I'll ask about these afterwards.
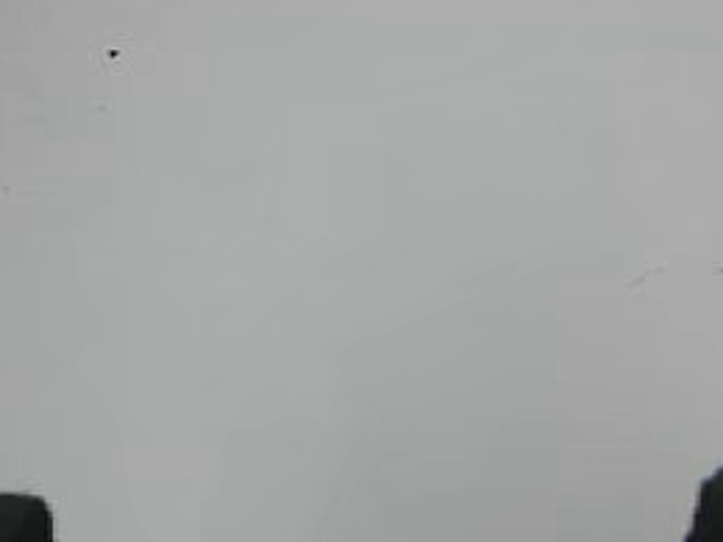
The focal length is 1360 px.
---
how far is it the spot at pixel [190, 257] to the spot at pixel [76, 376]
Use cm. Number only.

4.9

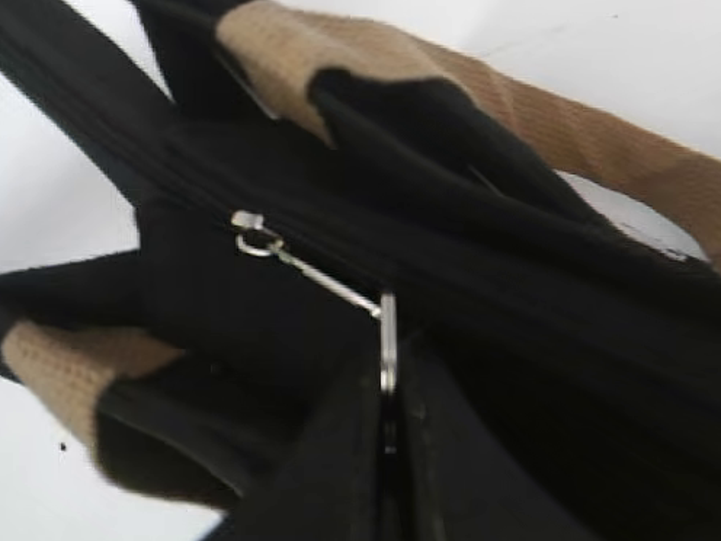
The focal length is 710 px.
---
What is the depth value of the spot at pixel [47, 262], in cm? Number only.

38.3

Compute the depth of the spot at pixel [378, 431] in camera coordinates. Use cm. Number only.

9.4

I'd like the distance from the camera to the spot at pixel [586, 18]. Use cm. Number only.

28.9

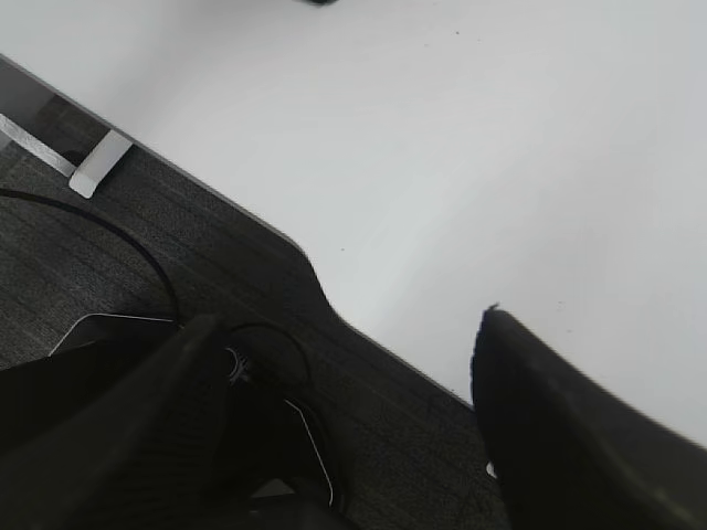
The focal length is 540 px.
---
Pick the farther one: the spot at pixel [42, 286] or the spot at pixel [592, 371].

spot at pixel [42, 286]

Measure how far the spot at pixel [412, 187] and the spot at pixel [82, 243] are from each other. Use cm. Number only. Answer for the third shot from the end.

10.0

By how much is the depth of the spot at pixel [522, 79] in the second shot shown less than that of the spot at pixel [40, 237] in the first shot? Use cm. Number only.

11.1

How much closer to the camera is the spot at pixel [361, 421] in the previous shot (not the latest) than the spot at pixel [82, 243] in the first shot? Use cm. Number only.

31.4

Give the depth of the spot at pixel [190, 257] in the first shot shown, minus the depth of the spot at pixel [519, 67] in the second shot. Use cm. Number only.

10.3

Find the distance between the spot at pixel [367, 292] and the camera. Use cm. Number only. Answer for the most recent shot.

30.9

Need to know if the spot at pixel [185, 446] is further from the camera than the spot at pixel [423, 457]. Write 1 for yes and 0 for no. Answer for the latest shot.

0

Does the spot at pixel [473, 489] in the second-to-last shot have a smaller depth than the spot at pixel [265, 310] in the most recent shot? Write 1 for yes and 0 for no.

1

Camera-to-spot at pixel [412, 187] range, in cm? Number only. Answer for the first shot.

41.1

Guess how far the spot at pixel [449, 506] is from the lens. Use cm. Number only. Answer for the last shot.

90.0

